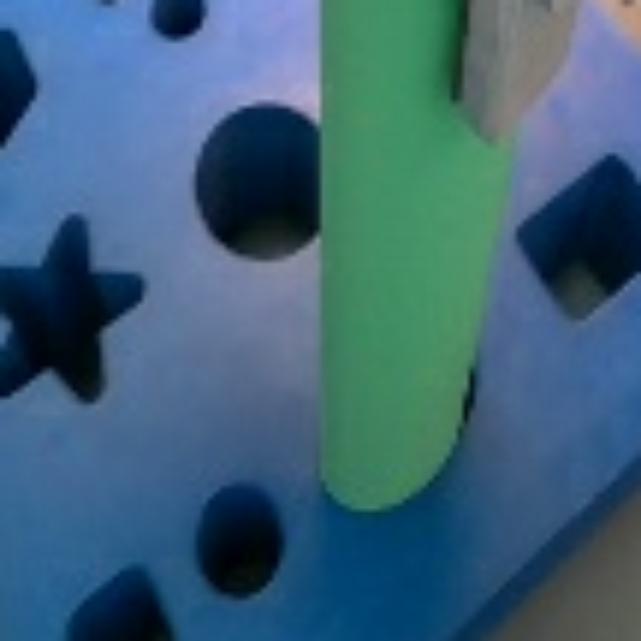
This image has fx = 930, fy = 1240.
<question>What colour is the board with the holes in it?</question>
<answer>The board is blue.</answer>
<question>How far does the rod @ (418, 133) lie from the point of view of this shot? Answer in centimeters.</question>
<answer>15.3 cm</answer>
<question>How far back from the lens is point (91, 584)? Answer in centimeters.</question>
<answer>24.0 cm</answer>
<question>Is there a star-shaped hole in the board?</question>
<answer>Yes, there is.</answer>
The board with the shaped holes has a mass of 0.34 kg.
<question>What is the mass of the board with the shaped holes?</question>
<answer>The board has a mass of 0.34 kg.</answer>
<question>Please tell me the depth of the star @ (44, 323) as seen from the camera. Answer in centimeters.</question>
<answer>29.1 cm</answer>
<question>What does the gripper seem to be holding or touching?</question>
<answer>It seems to be holding or touching a long green rod with a rounded lower end.</answer>
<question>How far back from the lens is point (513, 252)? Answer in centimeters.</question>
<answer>27.1 cm</answer>
